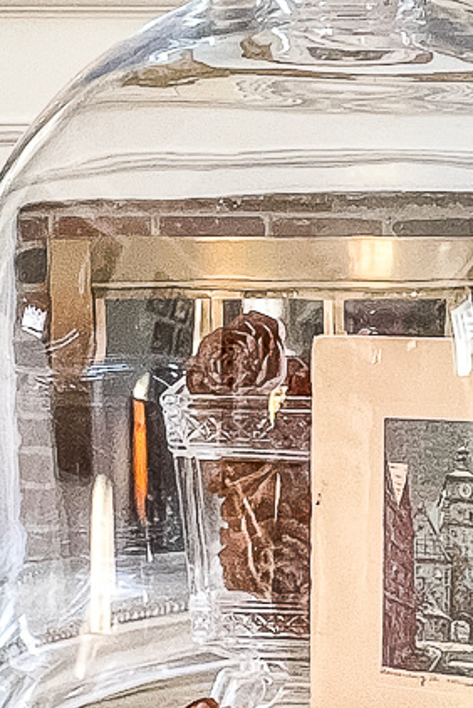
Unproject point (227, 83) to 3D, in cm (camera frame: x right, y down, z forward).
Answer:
(0, -10, 50)

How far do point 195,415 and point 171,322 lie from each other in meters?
0.04

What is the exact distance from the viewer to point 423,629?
451mm

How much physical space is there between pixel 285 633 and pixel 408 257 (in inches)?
6.5

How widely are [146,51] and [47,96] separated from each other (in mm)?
1633

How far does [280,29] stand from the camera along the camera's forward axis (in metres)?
0.50

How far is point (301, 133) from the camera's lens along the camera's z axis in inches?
19.6

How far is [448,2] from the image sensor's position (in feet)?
1.75

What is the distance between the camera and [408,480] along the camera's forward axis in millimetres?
454

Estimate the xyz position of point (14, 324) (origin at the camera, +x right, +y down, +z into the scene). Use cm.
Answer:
(-9, -1, 55)

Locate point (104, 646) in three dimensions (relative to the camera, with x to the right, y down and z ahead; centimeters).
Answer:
(-5, 12, 55)

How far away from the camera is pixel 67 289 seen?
53cm

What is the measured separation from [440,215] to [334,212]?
41mm

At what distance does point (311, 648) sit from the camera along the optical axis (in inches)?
18.8

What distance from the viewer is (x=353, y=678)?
457mm

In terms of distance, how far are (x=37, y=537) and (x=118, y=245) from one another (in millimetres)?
122

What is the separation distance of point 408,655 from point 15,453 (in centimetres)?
19

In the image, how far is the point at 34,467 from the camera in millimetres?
543
